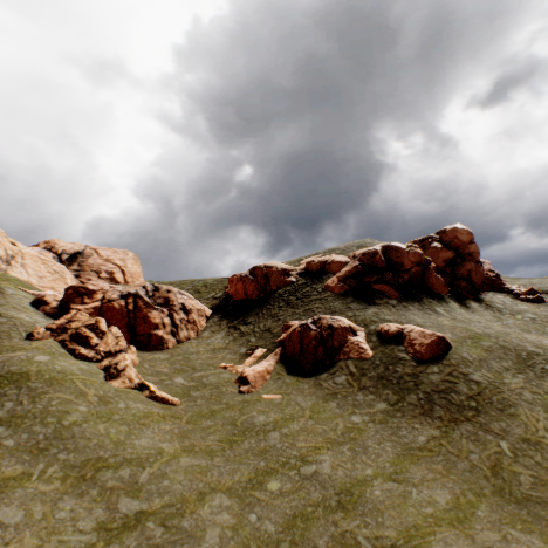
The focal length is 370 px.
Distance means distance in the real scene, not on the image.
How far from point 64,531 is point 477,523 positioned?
15.1 m

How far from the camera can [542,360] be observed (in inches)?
925

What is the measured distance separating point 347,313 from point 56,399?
2062 centimetres

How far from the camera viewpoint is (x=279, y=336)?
3171 cm

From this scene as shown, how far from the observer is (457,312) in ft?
108

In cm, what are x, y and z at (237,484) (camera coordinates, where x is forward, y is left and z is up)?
(1634, 157, -931)

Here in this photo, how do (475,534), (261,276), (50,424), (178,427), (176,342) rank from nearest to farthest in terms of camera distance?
(475,534) → (50,424) → (178,427) → (176,342) → (261,276)

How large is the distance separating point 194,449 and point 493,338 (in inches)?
846

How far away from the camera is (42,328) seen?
2594cm

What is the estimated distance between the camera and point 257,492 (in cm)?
1585

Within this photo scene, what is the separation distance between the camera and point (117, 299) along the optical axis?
33478mm

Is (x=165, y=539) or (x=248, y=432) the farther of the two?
(x=248, y=432)

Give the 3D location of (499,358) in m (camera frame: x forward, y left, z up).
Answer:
(23.55, -14.89, -5.67)

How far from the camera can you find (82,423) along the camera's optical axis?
18.7 m

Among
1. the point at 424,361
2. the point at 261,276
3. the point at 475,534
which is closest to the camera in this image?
the point at 475,534

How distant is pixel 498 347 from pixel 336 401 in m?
12.3

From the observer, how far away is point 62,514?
14.1 metres

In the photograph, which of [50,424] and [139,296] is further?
[139,296]

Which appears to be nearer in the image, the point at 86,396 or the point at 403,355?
the point at 86,396

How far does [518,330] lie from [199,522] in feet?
92.4

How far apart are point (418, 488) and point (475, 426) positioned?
5.55 m

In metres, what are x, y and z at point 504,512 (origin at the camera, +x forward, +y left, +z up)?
(13.93, -9.12, -9.47)

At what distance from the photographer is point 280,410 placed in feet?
73.1
